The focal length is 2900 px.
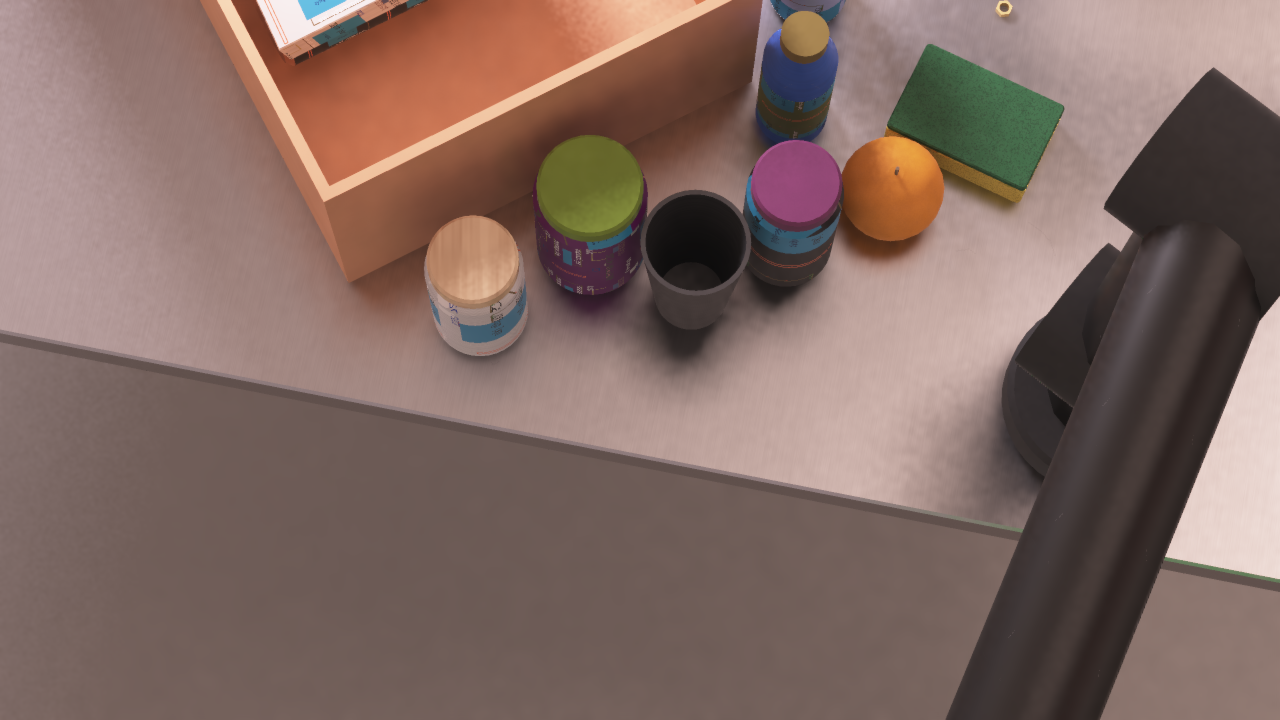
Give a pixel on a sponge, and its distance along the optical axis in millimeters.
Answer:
(975, 122), 1896 millimeters

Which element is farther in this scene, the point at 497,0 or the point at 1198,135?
the point at 497,0

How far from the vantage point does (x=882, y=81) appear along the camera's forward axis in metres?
1.94

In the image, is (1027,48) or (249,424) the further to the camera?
(249,424)

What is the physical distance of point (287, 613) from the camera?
2.66 meters

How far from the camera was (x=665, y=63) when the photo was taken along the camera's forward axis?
5.950 ft

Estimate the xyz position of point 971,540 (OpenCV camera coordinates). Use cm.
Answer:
(30.7, 16.7, 268.7)

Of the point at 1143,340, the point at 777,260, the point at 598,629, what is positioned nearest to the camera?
the point at 1143,340

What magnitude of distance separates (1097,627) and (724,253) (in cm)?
49.0

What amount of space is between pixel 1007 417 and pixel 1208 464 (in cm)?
13.5

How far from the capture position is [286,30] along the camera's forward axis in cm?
183.7

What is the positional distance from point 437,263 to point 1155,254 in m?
0.48

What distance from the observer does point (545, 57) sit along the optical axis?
1935mm

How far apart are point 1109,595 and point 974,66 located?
554mm

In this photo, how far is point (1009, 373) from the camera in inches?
72.91

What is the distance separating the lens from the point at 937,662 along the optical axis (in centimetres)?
265.8

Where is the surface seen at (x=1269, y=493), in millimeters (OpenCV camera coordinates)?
(405, 86, 1866)

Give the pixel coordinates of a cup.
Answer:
[694,255]

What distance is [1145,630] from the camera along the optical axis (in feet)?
8.75
